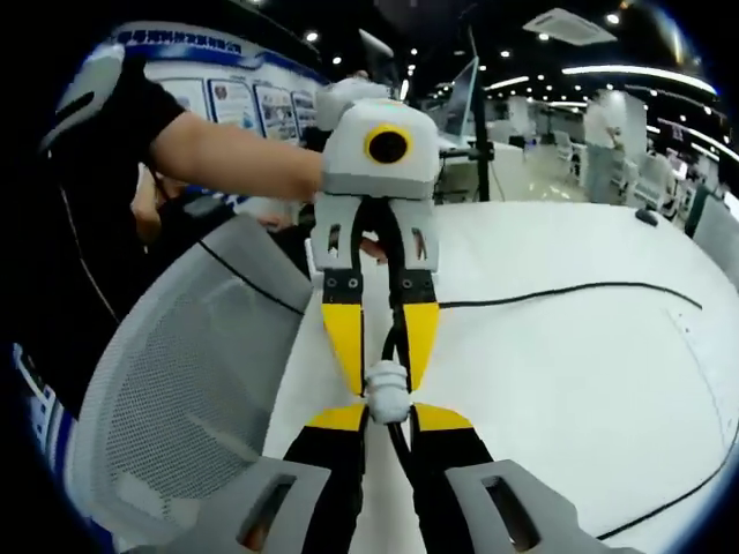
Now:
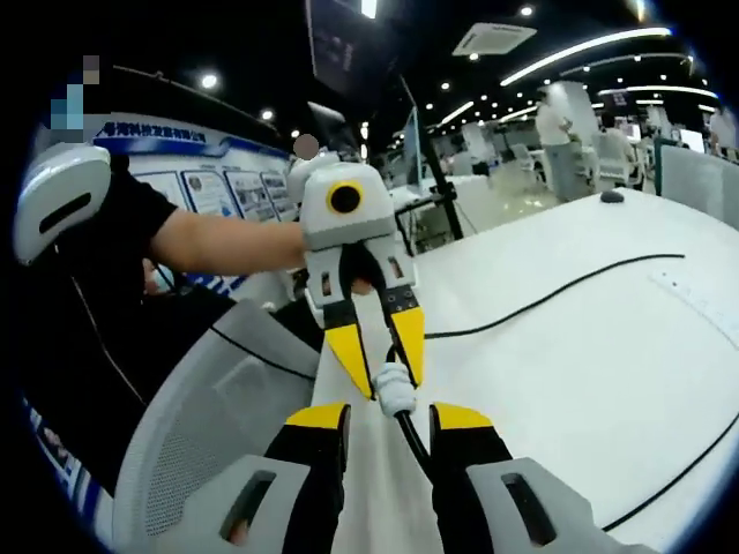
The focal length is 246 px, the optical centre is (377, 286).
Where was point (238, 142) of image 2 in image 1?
[275, 58]
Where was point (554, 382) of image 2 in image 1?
[552, 388]
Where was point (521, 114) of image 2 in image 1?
[572, 106]
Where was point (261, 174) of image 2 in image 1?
[292, 93]
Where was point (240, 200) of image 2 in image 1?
[265, 115]
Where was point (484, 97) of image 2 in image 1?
[541, 77]
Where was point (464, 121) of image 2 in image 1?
[514, 93]
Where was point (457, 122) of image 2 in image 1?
[506, 92]
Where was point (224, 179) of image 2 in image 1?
[252, 92]
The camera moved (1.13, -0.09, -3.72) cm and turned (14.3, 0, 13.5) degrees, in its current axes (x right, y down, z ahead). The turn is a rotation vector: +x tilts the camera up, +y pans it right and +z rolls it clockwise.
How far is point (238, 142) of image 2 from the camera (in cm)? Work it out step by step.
In image 1: (275, 58)
Lens distortion: too large to triangulate
Estimated depth: about 237.5 cm
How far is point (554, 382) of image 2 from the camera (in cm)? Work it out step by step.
In image 1: (552, 388)
Lens distortion: too large to triangulate
Estimated depth: about 19.1 cm
